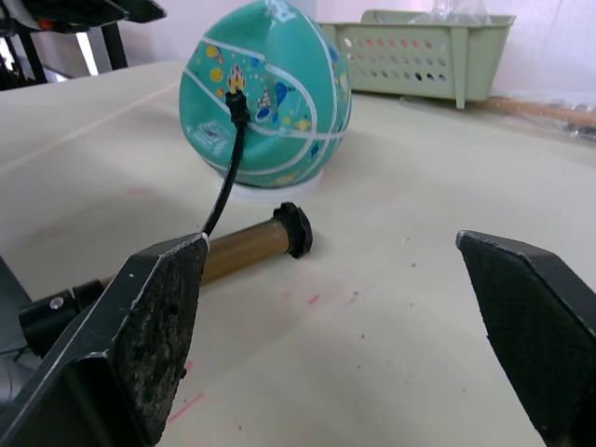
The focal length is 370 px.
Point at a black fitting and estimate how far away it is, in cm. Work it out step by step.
Pixel: (292, 218)
Opposite edges: (284, 203), (305, 253)
Size in pixels = sqrt((305 - 284)**2 + (253 - 203)**2) = 54 px
Actual size ~ 4.2 cm
Distance from the camera = focal length * actual size / size in pixels = 370 * 4.2 / 54 = 28.8 cm
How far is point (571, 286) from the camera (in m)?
0.066
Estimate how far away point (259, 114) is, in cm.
31.6
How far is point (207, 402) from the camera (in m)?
0.203
